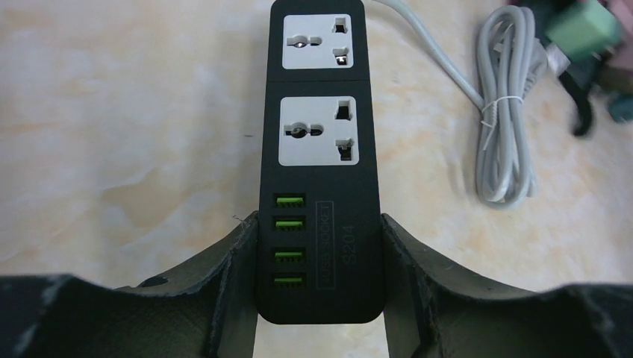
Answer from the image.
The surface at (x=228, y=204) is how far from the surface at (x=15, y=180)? Around 3.9 inches.
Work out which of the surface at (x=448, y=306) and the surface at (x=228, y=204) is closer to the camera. The surface at (x=448, y=306).
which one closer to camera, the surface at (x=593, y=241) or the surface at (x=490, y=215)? The surface at (x=490, y=215).
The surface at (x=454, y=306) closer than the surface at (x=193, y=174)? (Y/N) Y.
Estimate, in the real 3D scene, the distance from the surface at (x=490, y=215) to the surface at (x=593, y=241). Around 5.3 inches.
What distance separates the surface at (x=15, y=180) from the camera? Around 5.9 inches.
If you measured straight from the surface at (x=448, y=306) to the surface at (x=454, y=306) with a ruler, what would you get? Around 0.1 inches.
